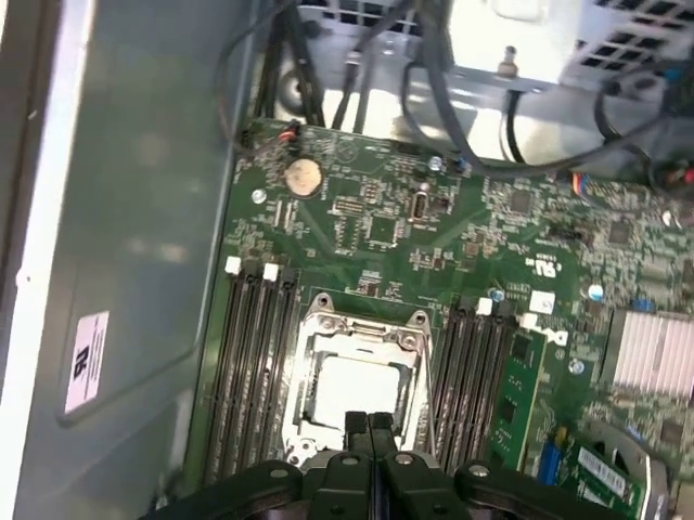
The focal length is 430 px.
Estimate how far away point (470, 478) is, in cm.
10.5
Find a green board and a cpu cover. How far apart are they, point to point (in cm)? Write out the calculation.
Green board: at (380, 228), depth ≈ 24.3 cm
Cpu cover: at (363, 321), depth ≈ 23.9 cm
Gap across the image ≈ 5.3 cm
Depth gap = 24.3 - 23.9 = 0.4 cm
Total distance = sqrt(gap across the image^2 + depth gap^2) = sqrt(5.3^2 + 0.4^2) = 5.3 cm
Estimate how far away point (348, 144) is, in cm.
24.2
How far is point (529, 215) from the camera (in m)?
0.241
